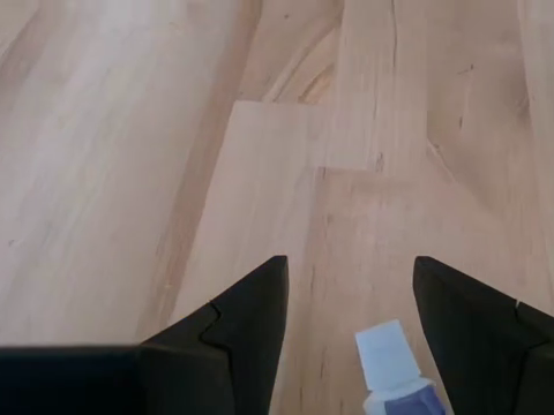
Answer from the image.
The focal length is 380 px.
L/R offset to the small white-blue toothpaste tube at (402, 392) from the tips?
right 1.5 centimeters

